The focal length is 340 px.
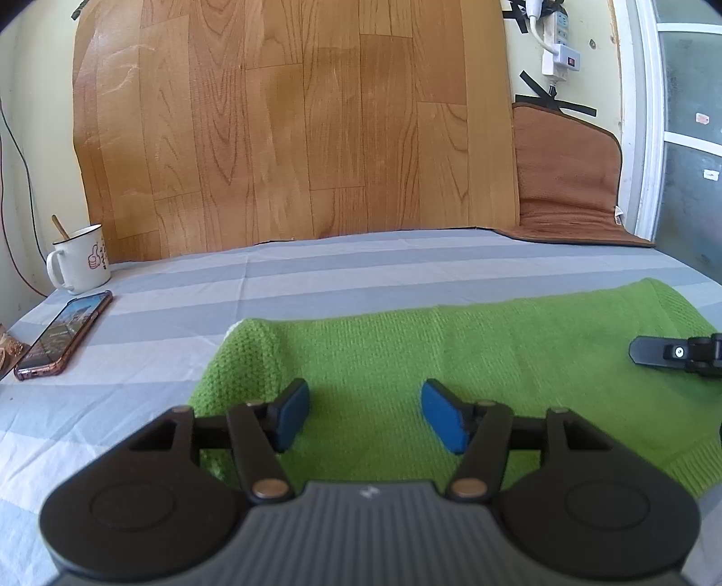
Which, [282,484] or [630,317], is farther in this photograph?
[630,317]

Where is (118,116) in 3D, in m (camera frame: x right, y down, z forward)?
(-0.388, -0.307, 0.354)

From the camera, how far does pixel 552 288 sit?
317 mm

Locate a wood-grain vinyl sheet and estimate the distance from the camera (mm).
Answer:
[293, 117], 429 mm

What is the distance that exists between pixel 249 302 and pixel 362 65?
0.389 metres

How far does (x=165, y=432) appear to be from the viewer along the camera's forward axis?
8.0cm

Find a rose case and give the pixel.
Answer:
(63, 334)

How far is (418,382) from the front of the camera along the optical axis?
160 millimetres

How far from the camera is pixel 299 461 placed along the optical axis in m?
0.133

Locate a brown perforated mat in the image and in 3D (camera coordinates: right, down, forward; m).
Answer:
[564,180], at (0.383, -0.253, 0.536)

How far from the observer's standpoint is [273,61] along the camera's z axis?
378mm

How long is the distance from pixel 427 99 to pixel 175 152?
0.396 metres

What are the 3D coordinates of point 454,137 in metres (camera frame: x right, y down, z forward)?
(0.142, -0.282, 0.480)

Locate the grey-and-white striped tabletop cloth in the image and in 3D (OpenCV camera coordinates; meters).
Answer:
(361, 280), at (-0.004, -0.032, 0.342)

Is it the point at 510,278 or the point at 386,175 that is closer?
the point at 510,278

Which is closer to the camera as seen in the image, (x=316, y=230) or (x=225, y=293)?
(x=225, y=293)

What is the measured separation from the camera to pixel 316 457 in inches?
5.32

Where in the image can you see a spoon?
(60, 227)

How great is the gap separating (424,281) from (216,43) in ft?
1.507

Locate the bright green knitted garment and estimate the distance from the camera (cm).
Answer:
(451, 361), 16.9 cm

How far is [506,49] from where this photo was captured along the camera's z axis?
412 millimetres

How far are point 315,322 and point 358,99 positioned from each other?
0.405 m

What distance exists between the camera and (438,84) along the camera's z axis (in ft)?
1.432
